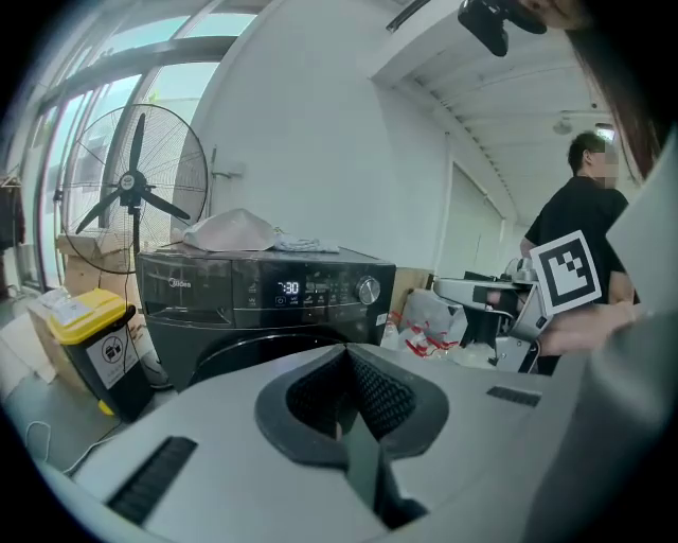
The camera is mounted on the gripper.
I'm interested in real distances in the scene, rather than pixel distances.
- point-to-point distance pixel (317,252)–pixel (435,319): 1.26 m
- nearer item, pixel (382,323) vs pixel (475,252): pixel (382,323)
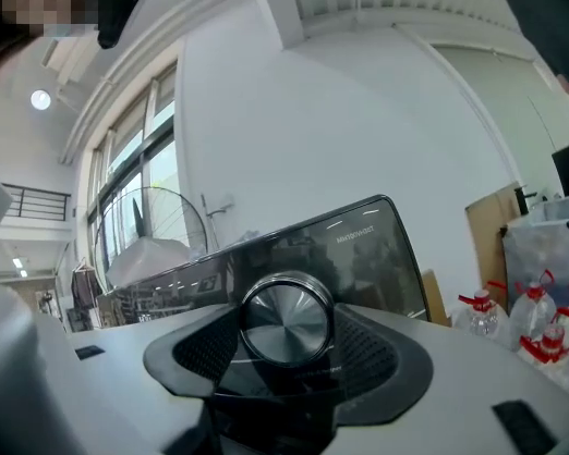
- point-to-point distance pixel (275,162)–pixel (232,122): 0.48 m
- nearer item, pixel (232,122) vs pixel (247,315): pixel (247,315)
